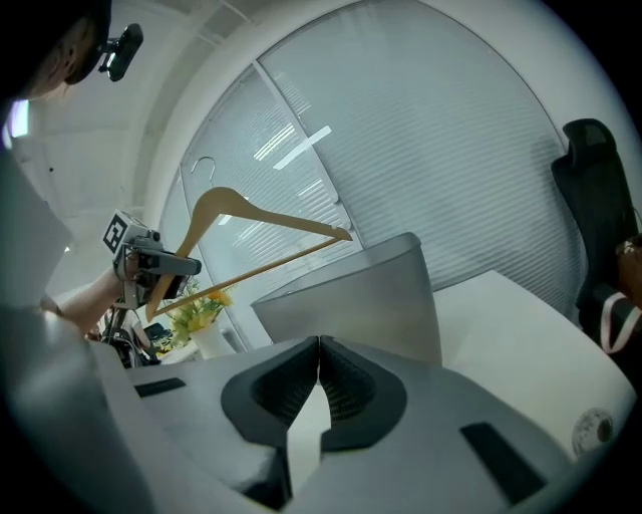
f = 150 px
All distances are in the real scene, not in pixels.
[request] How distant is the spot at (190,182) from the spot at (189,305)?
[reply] Going straight from the spot at (189,305) to the spot at (190,182) covers 133.1 centimetres.
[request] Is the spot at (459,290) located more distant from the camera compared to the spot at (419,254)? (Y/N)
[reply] Y
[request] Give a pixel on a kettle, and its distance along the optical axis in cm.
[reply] I don't see any kettle in this image.
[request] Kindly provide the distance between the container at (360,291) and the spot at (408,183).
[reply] In the real scene, the container at (360,291) and the spot at (408,183) are separated by 45.8 centimetres, point to point.
